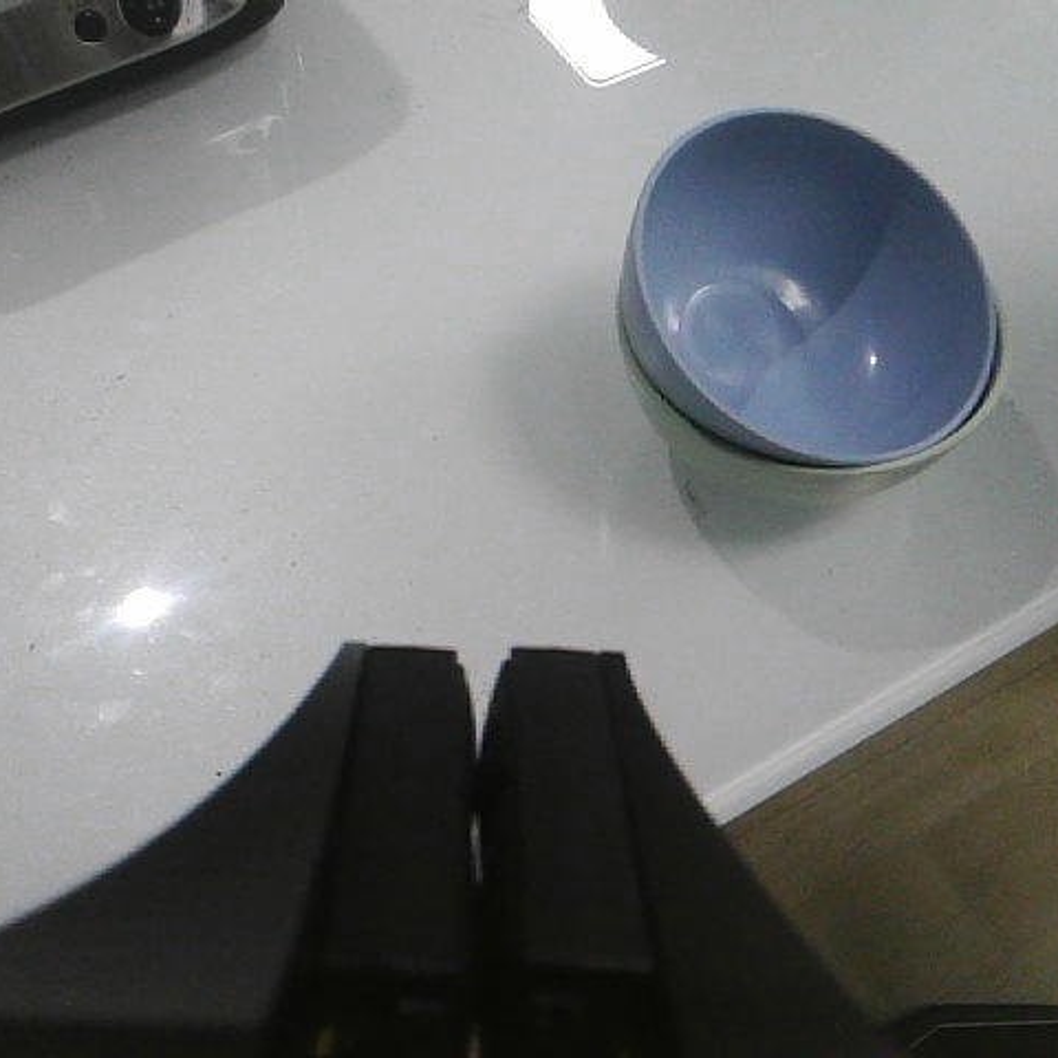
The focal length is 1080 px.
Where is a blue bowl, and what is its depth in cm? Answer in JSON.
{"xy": [807, 309], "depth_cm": 42.6}
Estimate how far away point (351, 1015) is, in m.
0.072
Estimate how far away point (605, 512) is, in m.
0.407
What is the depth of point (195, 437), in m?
0.434
